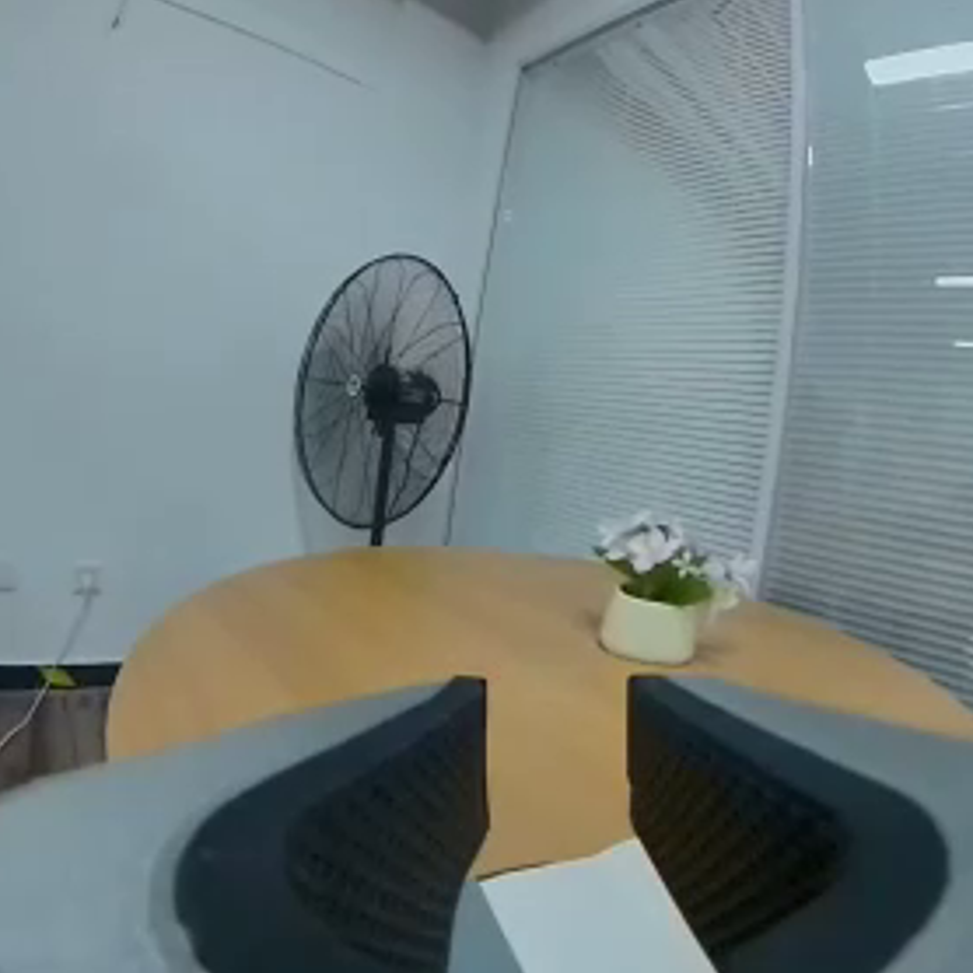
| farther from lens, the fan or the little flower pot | The fan. |
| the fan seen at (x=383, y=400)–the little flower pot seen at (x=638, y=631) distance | 105 cm. |
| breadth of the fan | 49 cm. |
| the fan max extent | 77 cm. |
